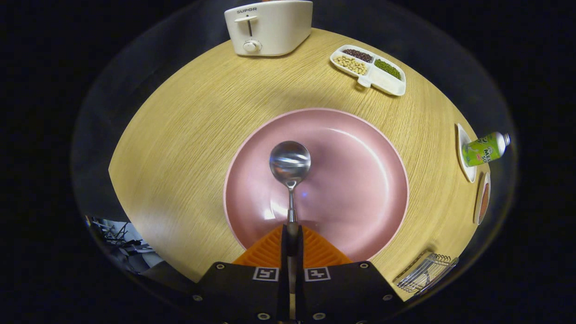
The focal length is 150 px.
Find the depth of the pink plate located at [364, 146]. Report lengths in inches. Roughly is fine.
About 7 in.
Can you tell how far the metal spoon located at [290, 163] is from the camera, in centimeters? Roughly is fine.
About 15 cm.
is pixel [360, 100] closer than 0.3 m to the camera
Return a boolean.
True
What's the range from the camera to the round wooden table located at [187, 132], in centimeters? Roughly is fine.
About 20 cm.
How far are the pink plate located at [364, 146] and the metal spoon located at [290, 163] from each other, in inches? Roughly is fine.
About 4 in.
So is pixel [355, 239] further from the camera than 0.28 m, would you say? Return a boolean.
False
